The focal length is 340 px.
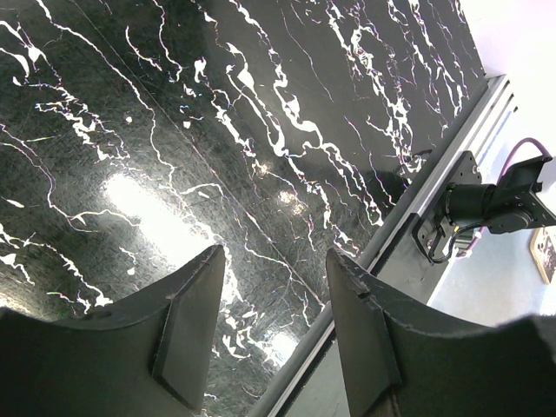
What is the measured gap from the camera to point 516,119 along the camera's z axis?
0.674 m

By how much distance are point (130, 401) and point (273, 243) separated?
0.973 feet

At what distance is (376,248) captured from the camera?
461mm

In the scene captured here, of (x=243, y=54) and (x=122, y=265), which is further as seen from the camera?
(x=243, y=54)

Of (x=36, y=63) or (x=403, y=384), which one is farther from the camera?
(x=36, y=63)

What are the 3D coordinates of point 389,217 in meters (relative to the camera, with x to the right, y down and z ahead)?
(0.154, 0.008, 0.472)

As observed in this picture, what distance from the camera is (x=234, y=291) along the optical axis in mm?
337

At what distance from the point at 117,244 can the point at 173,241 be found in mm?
46

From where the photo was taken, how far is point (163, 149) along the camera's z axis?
0.962 feet

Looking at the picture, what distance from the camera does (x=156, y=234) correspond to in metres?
0.293

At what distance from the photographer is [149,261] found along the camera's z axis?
0.290 metres

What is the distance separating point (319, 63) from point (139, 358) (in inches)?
15.08

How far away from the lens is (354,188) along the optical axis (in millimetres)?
425

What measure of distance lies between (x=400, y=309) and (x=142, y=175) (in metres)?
0.256

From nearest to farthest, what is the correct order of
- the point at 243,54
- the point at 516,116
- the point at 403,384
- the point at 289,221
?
1. the point at 403,384
2. the point at 243,54
3. the point at 289,221
4. the point at 516,116

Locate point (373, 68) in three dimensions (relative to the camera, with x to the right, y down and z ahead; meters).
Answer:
(0.123, -0.186, 0.437)

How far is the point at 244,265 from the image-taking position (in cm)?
34.2

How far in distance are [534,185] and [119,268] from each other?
461mm

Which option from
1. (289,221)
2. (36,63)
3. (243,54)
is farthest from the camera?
(289,221)

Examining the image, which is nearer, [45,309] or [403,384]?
[403,384]

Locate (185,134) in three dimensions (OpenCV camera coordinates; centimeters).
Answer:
(-8.4, -6.9, 30.3)

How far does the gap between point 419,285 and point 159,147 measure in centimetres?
41.1

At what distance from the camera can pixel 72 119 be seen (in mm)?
254
